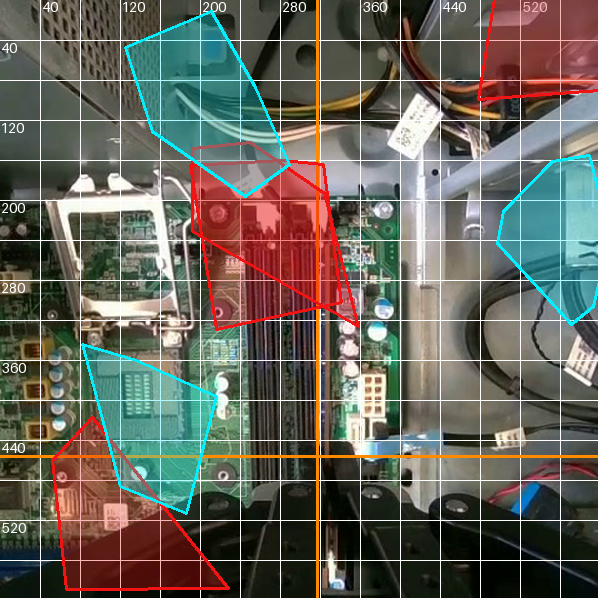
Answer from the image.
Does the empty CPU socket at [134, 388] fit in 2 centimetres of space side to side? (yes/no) no
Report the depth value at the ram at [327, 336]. 20.8 centimetres
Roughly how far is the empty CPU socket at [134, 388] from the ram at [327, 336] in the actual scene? 9.0 centimetres
